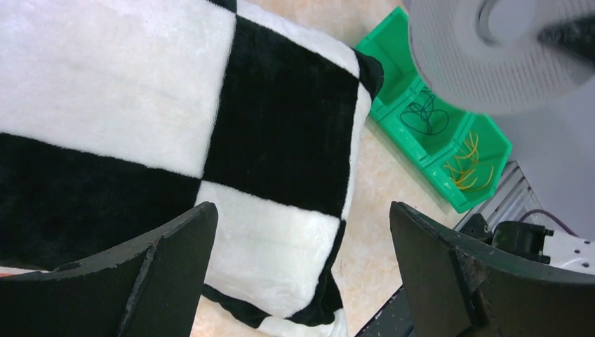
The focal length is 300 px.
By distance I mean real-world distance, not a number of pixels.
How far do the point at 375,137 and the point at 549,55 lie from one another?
0.993ft

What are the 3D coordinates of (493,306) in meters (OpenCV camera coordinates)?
(0.043, 0.031, 0.067)

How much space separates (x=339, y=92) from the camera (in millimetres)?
318

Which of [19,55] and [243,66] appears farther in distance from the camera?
[243,66]

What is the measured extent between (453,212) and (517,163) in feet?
0.923

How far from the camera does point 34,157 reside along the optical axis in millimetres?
186

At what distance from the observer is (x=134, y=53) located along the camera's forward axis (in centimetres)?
21.2

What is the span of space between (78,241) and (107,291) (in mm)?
190

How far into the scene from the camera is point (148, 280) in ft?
0.278

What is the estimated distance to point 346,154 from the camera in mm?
320

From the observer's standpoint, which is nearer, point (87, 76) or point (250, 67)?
point (87, 76)

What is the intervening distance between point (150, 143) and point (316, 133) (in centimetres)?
14.6

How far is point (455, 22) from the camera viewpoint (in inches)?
13.03

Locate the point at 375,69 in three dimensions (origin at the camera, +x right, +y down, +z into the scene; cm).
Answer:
(9.5, -12.9, 39.6)

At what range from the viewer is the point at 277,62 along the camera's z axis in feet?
0.908

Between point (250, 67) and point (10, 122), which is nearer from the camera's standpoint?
point (10, 122)

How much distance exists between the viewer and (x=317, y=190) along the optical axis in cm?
29.2
